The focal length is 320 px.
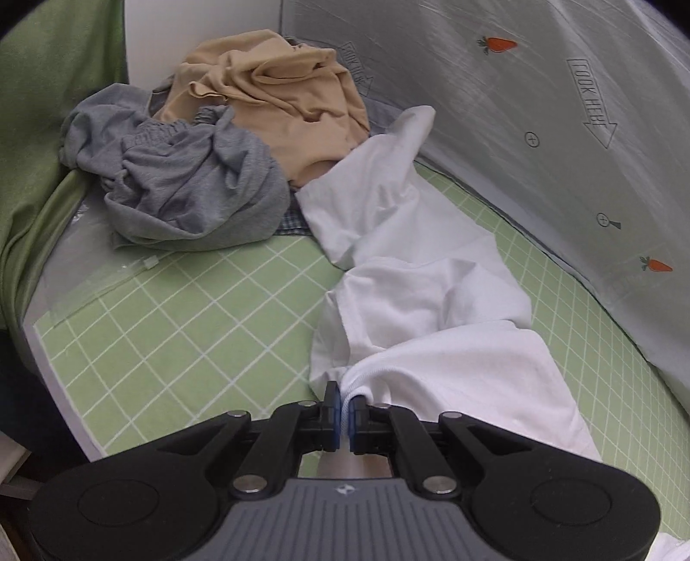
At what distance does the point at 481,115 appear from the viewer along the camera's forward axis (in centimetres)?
45.5

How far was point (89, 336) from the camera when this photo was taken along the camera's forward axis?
245mm

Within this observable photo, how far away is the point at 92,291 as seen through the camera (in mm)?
269

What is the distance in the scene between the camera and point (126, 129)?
1.049 ft

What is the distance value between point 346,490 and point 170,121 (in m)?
0.50

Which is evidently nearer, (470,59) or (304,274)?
(304,274)

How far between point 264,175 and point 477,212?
38.2cm

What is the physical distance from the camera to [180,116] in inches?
14.14

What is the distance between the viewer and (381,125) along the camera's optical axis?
59.0 centimetres

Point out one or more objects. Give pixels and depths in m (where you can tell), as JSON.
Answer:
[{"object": "tan garment", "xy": [276, 99], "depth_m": 0.377}, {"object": "white garment", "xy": [414, 276]}, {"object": "crumpled grey garment", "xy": [181, 186], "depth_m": 0.302}]

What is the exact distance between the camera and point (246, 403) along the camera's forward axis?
25.7cm

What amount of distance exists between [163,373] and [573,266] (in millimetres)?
665

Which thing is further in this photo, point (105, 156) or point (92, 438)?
point (105, 156)

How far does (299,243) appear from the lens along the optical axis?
37.4 cm

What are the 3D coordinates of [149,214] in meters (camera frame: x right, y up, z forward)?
(-0.203, 0.103, 0.280)

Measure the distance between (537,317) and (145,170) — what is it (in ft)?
1.77

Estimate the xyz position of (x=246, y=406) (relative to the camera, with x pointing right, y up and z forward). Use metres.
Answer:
(-0.083, -0.079, 0.255)

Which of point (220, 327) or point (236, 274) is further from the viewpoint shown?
point (236, 274)
